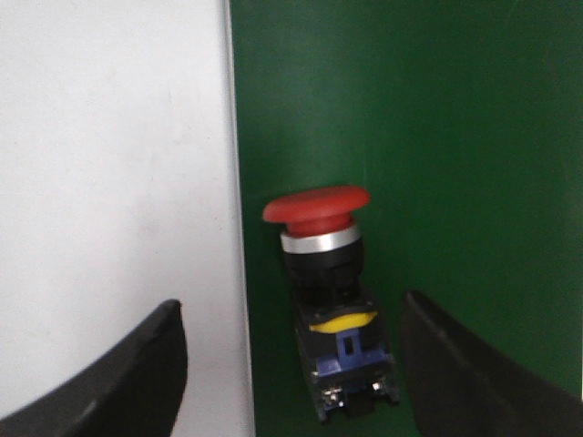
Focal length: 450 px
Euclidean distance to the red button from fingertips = 1.9 inches
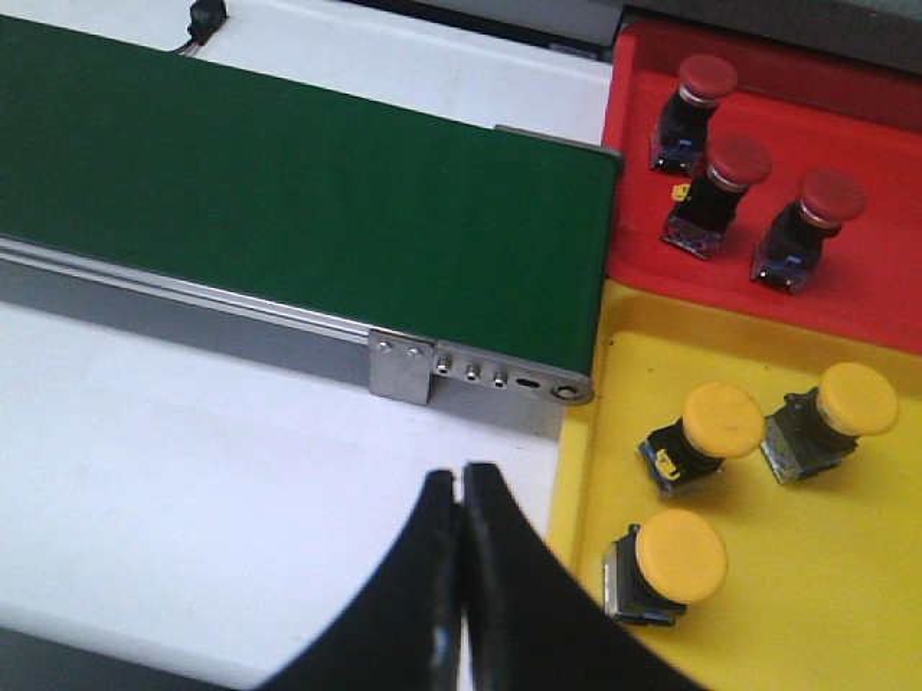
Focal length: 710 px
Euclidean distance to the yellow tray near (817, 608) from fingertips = 12.7 inches
